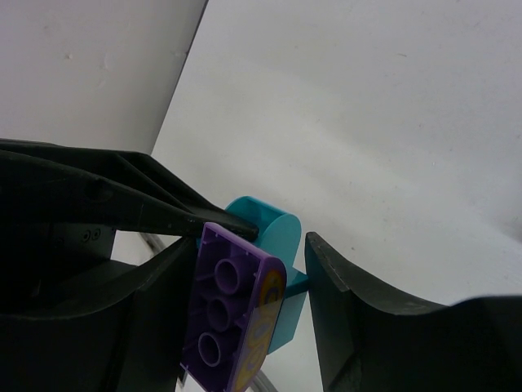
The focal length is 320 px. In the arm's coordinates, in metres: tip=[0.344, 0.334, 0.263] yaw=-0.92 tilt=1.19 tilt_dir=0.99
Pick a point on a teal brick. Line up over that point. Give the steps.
Teal brick: at (273, 233)
Where the gripper would land: (407, 250)
Gap right in the image ~ -0.005 m
Gap up in the image ~ 0.005 m
Image right, in the arm's axes = (cos(yaw), sin(yaw)) = (cos(-0.92), sin(-0.92)) = (0.606, -0.796)
Image up, in the arm's axes = (-sin(yaw), cos(yaw)) = (0.796, 0.606)
Move = gap right * image right + gap up * image up = -0.005 * (0.606, -0.796) + 0.005 * (0.796, 0.606) = (0.001, 0.007) m
New position = tip + move = (0.344, 0.334) + (0.001, 0.007) = (0.345, 0.341) m
Distance to move = sqrt(0.001**2 + 0.007**2) = 0.007 m
Lined up before moving (within 0.02 m)? 0.007 < 0.02, so yes
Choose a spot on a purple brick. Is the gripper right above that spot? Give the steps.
Purple brick: at (232, 314)
Where the gripper would land: (407, 250)
Gap right in the image ~ 0.012 m, after correcting for the viewing angle (in raw pixels, the point is left of the landing spot)
Gap up in the image ~ -0.028 m
Image right, in the arm's axes = (cos(yaw), sin(yaw)) = (cos(-0.92), sin(-0.92)) = (0.606, -0.796)
Image up, in the arm's axes = (-sin(yaw), cos(yaw)) = (0.796, 0.606)
Move = gap right * image right + gap up * image up = 0.012 * (0.606, -0.796) + (-0.028) * (0.796, 0.606) = (-0.015, -0.027) m
New position = tip + move = (0.344, 0.334) + (-0.015, -0.027) = (0.329, 0.307) m
Distance to move = sqrt((-0.015)**2 + (-0.027)**2) = 0.031 m
Lined up (within 0.02 m)? 0.031 >= 0.02, so no
